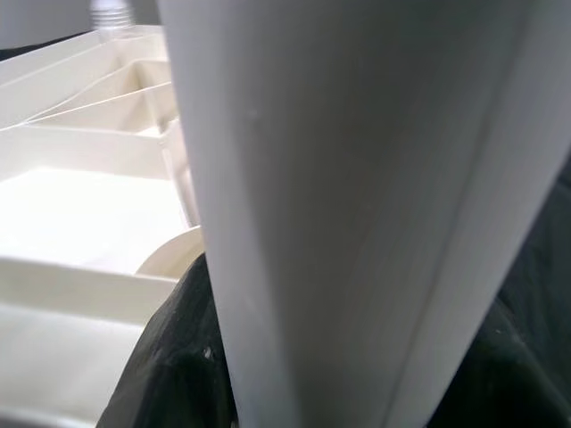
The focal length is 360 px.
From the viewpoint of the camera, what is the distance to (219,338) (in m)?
0.061

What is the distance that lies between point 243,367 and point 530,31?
0.064m

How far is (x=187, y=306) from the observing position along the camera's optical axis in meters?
0.063

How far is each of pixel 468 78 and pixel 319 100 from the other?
0.019 meters

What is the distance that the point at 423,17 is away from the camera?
0.139 ft

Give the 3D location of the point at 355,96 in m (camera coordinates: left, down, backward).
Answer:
(-0.009, -0.015, -0.048)

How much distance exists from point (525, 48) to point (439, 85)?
1.1cm

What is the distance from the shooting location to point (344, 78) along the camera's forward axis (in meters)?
0.047

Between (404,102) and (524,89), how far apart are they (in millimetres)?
17

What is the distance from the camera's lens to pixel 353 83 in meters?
0.047

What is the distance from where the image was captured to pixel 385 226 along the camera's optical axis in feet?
0.180

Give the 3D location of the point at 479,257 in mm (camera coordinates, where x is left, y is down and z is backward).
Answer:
(-33, 8, -61)

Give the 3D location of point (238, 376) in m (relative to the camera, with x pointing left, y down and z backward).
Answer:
(0.008, 0.029, -0.063)

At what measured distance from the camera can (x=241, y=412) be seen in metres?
0.064

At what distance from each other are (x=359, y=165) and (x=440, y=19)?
0.066 ft

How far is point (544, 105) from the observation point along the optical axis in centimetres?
5.1

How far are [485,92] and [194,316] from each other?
0.184 feet

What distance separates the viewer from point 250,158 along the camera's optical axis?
5.7cm
